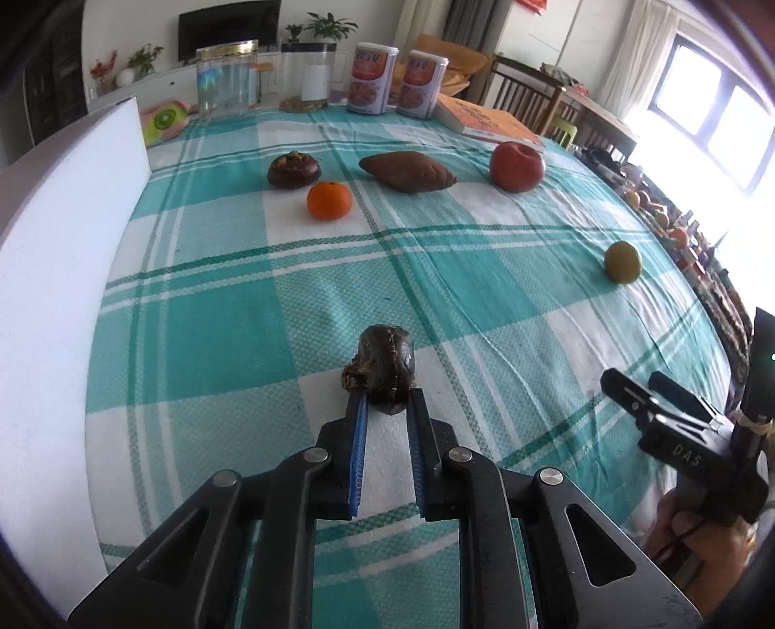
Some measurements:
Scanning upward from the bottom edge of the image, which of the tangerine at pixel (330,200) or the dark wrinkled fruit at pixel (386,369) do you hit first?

the dark wrinkled fruit

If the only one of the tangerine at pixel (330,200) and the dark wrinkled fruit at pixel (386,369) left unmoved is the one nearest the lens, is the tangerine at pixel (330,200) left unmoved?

no

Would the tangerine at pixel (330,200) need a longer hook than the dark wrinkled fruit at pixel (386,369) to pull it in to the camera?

yes

